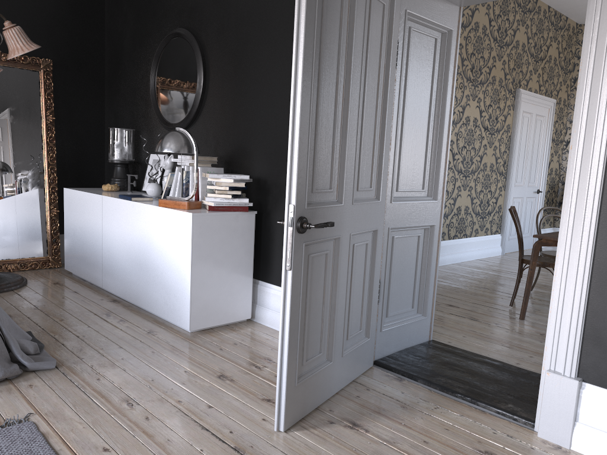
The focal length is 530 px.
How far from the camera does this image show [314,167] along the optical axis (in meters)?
2.46

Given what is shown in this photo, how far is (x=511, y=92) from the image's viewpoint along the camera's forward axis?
7789mm

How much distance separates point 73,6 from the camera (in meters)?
5.62

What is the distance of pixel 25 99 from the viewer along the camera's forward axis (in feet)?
17.6

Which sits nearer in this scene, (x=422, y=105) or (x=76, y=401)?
(x=76, y=401)

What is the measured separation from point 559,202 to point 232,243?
7.76m

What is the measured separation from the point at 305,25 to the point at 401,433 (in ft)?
6.32

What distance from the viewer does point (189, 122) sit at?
470 centimetres

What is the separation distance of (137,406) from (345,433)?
1.06 m

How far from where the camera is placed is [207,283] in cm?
378

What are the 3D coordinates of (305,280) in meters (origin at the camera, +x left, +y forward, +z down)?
(-0.01, 2.52, 0.20)

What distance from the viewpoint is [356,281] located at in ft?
9.97

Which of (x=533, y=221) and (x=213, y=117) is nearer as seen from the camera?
(x=213, y=117)

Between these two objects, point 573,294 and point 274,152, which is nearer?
point 573,294

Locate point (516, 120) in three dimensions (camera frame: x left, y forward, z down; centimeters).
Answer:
(-321, 791, -177)

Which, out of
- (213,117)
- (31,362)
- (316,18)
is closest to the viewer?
(316,18)

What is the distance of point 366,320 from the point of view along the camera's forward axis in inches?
127

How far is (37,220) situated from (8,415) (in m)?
3.47

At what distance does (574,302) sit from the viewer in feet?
8.03

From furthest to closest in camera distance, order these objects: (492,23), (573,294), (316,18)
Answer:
(492,23)
(573,294)
(316,18)

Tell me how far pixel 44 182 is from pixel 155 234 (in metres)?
2.31

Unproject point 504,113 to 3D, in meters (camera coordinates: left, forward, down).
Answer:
(-2.95, 7.73, -1.83)

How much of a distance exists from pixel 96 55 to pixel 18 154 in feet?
4.69
